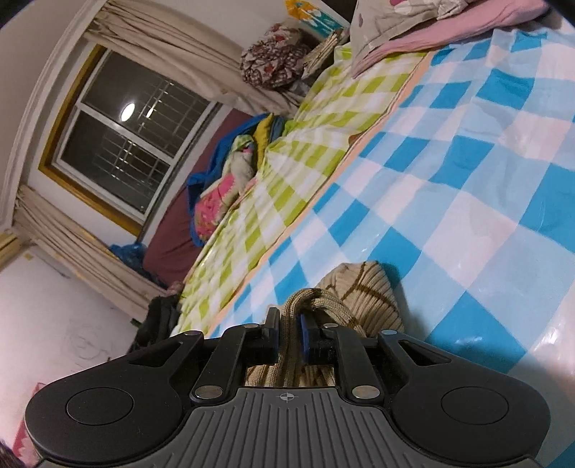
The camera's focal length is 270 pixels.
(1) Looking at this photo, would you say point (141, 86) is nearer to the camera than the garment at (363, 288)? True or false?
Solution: False.
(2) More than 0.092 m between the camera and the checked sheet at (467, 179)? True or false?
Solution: True.
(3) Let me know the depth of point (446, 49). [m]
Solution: Roughly 0.303 m from the viewpoint.
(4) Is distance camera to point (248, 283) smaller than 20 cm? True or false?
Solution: False.
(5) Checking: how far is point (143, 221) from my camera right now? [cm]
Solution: Point (143, 221) sits about 223.2 cm away.
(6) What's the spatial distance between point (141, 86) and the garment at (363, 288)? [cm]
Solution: Looks like 252.5 cm.
